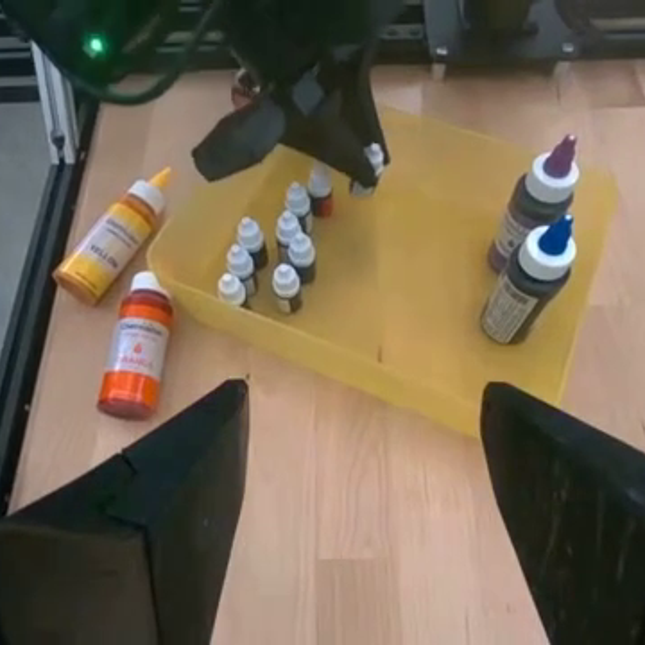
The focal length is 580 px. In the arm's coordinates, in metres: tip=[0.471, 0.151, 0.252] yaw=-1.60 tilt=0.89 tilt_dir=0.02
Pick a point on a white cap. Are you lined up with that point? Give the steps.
White cap: pixel (287, 283)
Spot straight below the gripper: (363, 578)
Offset right in the picture ~ -0.042 m
Offset up in the picture ~ 0.171 m
Picture right, in the arm's axes = (cos(yaw), sin(yaw)) = (cos(-1.60), sin(-1.60)) = (-0.029, -1.000)
Picture up, in the arm's axes = (-sin(yaw), cos(yaw)) = (1.000, -0.029)
Move = offset right * picture right + offset up * picture up = -0.042 * (-0.029, -1.000) + 0.171 * (1.000, -0.029) = (0.172, 0.037) m
New position = tip + move = (0.471, 0.151) + (0.172, 0.037) = (0.643, 0.188) m
Length of the move = sqrt(0.172**2 + 0.037**2) = 0.176 m
Lined up (within 0.02 m)? 0.176 >= 0.02, so no
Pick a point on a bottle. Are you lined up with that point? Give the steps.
Bottle: pixel (88, 271)
Spot straight below the gripper: (363, 578)
Offset right in the picture ~ -0.180 m
Offset up in the picture ~ 0.190 m
Picture right, in the arm's axes = (cos(yaw), sin(yaw)) = (cos(-1.60), sin(-1.60)) = (-0.029, -1.000)
Picture up, in the arm's axes = (-sin(yaw), cos(yaw)) = (1.000, -0.029)
Move = offset right * picture right + offset up * picture up = -0.180 * (-0.029, -1.000) + 0.190 * (1.000, -0.029) = (0.195, 0.174) m
New position = tip + move = (0.471, 0.151) + (0.195, 0.174) = (0.666, 0.325) m
Length of the move = sqrt(0.195**2 + 0.174**2) = 0.261 m
Lined up (within 0.02 m)? 0.261 >= 0.02, so no
